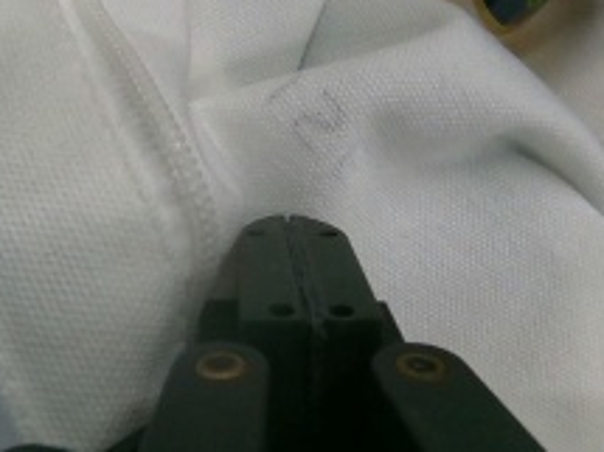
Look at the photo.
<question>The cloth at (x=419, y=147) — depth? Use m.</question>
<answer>0.099 metres</answer>
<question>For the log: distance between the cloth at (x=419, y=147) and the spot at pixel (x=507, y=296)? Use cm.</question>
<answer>2.7 centimetres</answer>
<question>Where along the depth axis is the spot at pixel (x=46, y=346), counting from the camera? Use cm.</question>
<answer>7.5 centimetres</answer>
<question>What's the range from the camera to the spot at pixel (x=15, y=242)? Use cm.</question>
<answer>7.3 centimetres</answer>
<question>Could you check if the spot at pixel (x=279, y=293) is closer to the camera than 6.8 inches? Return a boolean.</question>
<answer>true</answer>
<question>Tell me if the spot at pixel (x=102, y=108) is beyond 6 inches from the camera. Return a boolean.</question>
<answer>false</answer>
